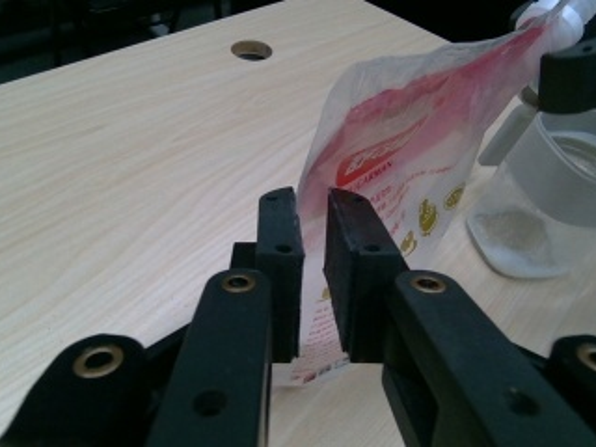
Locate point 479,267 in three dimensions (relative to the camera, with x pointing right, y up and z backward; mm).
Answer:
(138, -33, -313)

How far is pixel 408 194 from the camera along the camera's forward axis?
15.3 centimetres

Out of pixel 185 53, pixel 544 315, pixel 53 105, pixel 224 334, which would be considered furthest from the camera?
pixel 185 53

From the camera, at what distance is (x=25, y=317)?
0.240 meters

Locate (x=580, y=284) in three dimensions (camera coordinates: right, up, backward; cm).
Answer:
(21.6, -4.6, -31.5)

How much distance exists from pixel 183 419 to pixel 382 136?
98mm

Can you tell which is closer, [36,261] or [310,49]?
[36,261]

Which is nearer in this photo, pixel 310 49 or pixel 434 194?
pixel 434 194

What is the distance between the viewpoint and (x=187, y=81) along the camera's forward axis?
0.421 metres

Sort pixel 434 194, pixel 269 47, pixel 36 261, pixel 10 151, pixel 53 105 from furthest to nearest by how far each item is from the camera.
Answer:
pixel 269 47 → pixel 53 105 → pixel 10 151 → pixel 36 261 → pixel 434 194

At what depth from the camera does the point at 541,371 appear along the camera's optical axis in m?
0.063

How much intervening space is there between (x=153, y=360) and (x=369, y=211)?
6.1cm

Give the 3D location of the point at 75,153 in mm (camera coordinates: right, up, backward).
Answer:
(-187, 59, -332)

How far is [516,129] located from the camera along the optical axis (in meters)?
0.311

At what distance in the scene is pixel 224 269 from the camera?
0.281 m

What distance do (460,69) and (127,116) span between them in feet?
1.070

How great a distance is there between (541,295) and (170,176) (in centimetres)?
30.1

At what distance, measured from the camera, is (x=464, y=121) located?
141 millimetres

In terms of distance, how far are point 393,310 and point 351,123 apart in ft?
0.188

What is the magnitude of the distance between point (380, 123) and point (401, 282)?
0.190 ft

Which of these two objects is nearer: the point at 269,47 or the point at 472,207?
the point at 472,207

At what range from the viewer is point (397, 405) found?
76mm

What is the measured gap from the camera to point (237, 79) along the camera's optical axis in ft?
1.430
